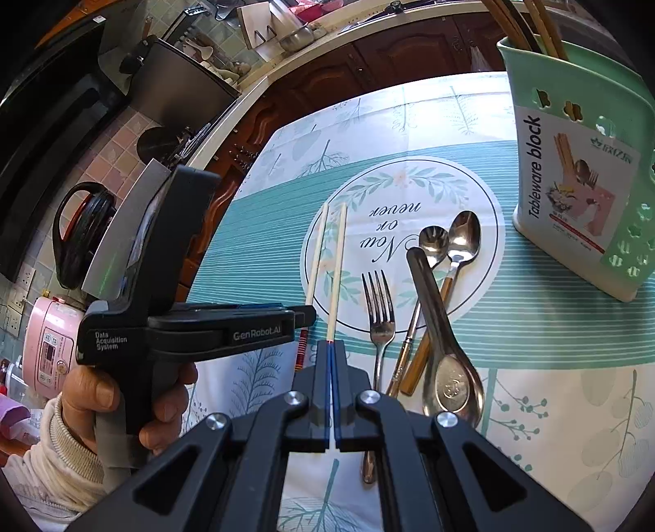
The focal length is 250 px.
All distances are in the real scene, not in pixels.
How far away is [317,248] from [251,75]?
1.07 metres

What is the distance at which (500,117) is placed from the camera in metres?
0.20

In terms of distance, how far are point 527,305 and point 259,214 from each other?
0.34m

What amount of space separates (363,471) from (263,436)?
0.12 meters

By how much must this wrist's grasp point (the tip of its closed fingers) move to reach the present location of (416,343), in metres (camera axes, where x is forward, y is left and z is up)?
(0.032, -0.059, -0.006)

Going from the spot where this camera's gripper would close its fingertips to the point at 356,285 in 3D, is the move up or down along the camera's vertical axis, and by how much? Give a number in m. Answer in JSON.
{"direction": "up", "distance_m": 0.034}

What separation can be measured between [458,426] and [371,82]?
0.95 metres

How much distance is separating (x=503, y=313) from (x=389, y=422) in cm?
12.1

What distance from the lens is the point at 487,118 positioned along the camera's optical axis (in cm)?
20.7

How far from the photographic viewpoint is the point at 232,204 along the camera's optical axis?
428mm

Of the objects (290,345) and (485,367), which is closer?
(485,367)

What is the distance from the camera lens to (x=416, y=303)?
0.17 metres

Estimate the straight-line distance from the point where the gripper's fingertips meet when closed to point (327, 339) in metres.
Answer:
0.07

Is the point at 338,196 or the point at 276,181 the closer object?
the point at 338,196

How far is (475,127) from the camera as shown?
21.1 centimetres

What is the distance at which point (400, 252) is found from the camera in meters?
0.20

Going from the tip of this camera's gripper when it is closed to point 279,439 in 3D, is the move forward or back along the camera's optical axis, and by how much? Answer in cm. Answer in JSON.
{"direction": "back", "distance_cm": 6.8}

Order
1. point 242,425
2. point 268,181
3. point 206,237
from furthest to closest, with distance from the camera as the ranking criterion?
point 206,237 > point 268,181 > point 242,425

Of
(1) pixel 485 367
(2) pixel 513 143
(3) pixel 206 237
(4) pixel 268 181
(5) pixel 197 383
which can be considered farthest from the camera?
(3) pixel 206 237

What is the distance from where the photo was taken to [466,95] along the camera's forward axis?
0.791 ft

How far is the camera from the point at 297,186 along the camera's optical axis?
1.085 ft

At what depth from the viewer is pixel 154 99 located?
0.63 m

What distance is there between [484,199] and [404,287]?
0.11m

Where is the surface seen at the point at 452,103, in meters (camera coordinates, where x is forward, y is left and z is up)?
(0.247, -0.168, 0.243)

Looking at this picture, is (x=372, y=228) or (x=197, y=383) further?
(x=197, y=383)

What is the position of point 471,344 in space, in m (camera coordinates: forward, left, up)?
(0.141, -0.092, -0.041)

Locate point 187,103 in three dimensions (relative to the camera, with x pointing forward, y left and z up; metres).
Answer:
(0.683, 0.561, 0.703)
